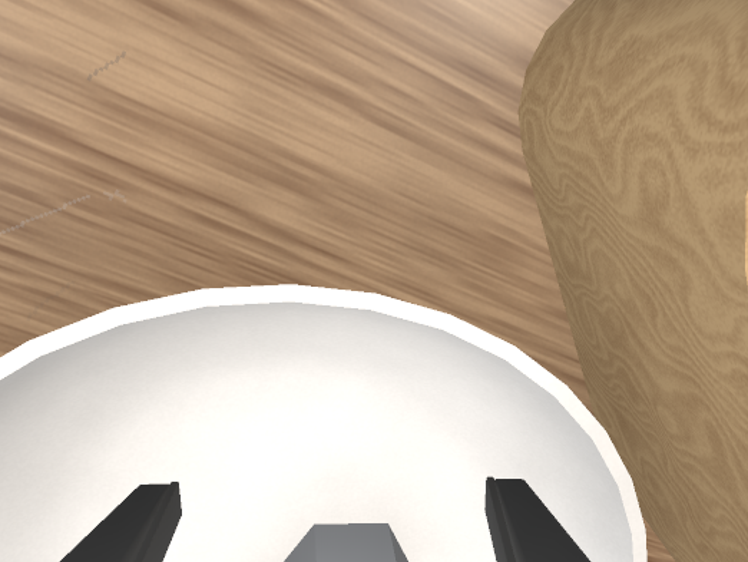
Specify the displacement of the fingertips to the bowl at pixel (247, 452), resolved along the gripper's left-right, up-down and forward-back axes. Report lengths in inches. Estimate: 0.8in to the left, 0.2in up and 0.4in forward.
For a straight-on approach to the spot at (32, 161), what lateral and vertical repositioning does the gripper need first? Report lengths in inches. Adjust 2.3in to the left and 2.9in up.
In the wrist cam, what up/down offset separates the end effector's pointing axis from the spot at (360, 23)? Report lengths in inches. That's 3.9in up, gripper frame.
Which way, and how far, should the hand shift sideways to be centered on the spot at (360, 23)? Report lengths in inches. Roughly 0.3in to the right.
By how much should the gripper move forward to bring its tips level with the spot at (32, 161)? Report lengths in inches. 0.3in along the approach axis.
